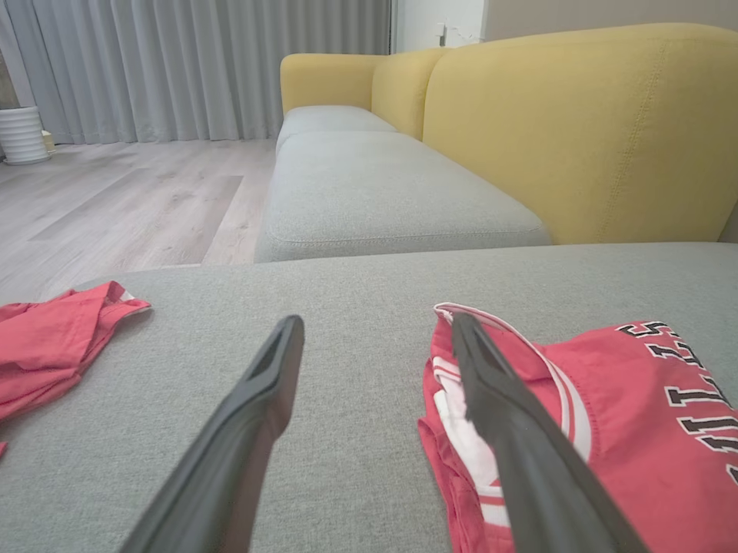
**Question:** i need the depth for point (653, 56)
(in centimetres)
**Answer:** approx. 57.4 cm

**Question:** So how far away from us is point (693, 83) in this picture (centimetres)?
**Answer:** approx. 56.1 cm

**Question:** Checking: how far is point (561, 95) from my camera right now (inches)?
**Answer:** approx. 29.4 in

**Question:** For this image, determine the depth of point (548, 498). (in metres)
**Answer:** approx. 0.056 m

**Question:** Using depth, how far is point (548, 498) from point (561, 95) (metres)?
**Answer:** approx. 0.874 m

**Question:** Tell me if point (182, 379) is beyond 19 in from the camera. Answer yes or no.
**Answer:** no

